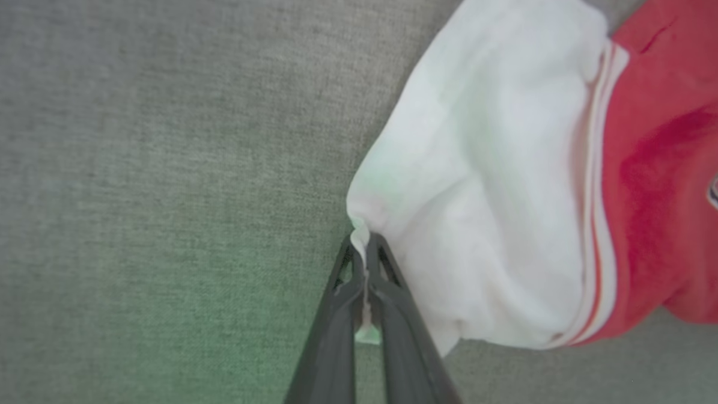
[request] What's the camera's distance to the spot at x=269, y=58 (cm)? Just the number.
[reply] 8.6
[request] Along the viewing direction, how far away is the spot at x=617, y=361 (cm)? Just the number.
[reply] 12.1
[request] Please verify whether the lens is less than 5 centimeters from the spot at x=202, y=226. (yes/no)
[reply] no
[request] Please tell me the depth of the spot at x=572, y=366 as seen from the camera. Give it in cm. Just the number.
[reply] 11.7
